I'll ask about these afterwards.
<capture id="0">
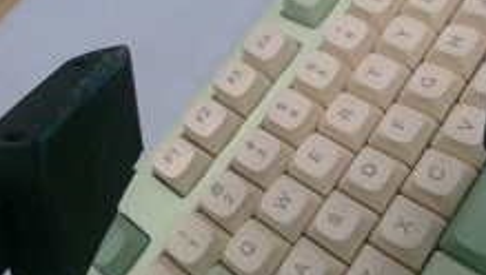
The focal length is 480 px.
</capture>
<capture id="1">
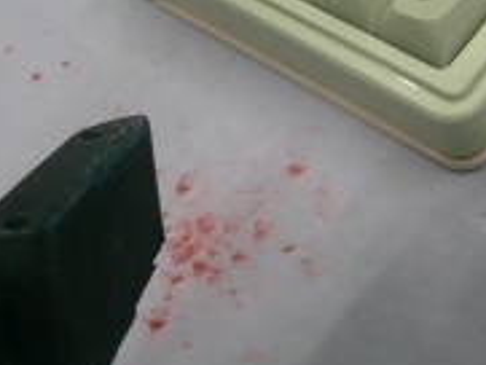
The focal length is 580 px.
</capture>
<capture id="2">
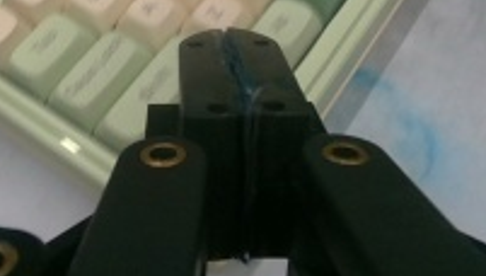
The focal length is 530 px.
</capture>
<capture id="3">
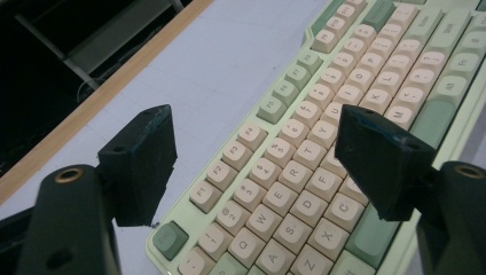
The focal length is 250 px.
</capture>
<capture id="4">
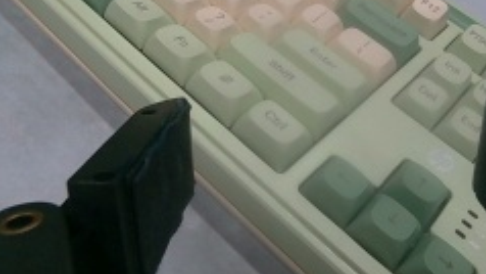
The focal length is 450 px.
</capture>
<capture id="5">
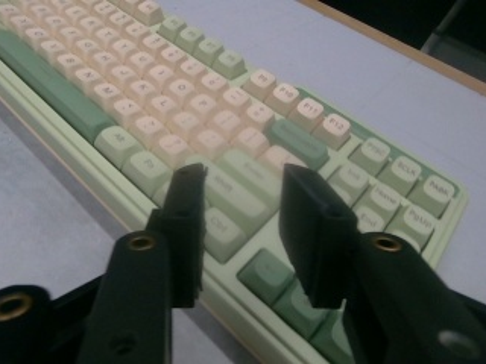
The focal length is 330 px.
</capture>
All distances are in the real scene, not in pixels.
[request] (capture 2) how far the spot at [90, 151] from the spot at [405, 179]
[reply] 97 mm
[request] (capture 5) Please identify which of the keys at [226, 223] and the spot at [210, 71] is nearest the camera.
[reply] The keys at [226, 223]
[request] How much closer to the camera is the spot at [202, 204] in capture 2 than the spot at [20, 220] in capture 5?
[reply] 85 mm
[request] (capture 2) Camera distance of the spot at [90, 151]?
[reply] 147 mm
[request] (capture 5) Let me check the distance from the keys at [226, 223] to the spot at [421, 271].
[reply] 92 mm
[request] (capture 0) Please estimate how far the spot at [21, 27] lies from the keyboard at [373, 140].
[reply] 287 mm
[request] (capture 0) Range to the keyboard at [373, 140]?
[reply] 160 mm
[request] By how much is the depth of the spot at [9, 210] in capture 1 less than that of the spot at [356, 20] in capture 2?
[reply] 87 mm
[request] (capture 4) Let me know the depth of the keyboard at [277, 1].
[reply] 187 mm
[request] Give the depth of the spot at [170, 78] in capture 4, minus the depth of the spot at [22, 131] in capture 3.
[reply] -1182 mm
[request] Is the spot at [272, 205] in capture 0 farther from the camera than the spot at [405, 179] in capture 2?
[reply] Yes
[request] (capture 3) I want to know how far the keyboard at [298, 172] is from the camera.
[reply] 166 mm
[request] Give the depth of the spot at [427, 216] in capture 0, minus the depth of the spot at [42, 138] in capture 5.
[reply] -41 mm
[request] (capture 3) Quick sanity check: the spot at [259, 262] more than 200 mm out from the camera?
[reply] No
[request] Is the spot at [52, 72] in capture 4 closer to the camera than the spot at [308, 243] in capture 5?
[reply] No
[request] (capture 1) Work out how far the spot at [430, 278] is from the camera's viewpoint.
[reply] 118 mm
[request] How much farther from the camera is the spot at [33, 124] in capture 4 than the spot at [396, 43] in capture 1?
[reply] 47 mm
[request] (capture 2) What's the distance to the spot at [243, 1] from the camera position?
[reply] 164 mm
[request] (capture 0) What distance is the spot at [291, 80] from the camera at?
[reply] 186 mm
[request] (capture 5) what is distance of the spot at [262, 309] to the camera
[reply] 134 mm
